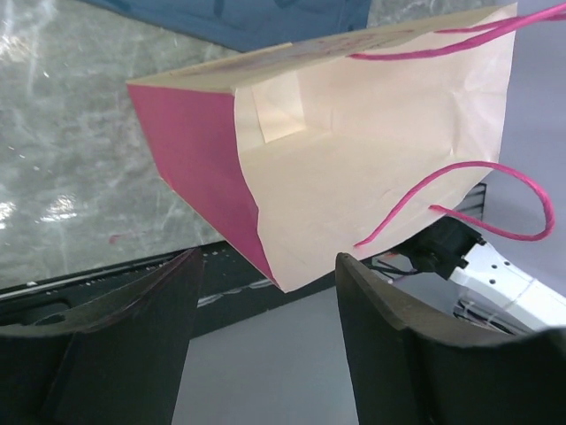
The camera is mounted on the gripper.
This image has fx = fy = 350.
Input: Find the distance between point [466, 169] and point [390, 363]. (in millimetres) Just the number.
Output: 250
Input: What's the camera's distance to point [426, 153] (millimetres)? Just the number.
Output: 304
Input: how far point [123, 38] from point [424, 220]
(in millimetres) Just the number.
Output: 336
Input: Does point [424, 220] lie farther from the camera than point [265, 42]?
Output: no
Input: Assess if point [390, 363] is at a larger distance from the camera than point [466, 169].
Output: no
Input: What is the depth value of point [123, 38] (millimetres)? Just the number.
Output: 347
